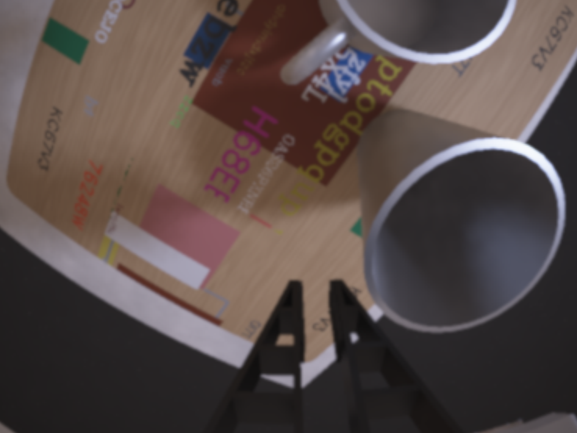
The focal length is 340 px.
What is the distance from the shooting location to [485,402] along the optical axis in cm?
138.9

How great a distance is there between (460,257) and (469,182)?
0.044 m

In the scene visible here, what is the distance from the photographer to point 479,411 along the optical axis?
4.708 ft

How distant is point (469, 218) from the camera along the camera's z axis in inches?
6.54

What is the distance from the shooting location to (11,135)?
0.220 meters

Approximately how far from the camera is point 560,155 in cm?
79.0

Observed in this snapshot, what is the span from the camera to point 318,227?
0.789 feet

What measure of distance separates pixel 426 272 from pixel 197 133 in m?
0.159

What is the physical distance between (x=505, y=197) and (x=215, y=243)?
194 mm

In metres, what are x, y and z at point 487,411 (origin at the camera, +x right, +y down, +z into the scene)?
(1.047, 1.087, 1.442)

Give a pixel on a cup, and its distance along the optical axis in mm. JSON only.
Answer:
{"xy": [452, 219], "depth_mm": 177}

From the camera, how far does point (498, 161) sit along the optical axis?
13.4cm

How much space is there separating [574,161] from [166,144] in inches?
44.42

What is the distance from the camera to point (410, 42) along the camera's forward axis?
17.5cm

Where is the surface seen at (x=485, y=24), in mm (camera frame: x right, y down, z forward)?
(80, -76, 107)
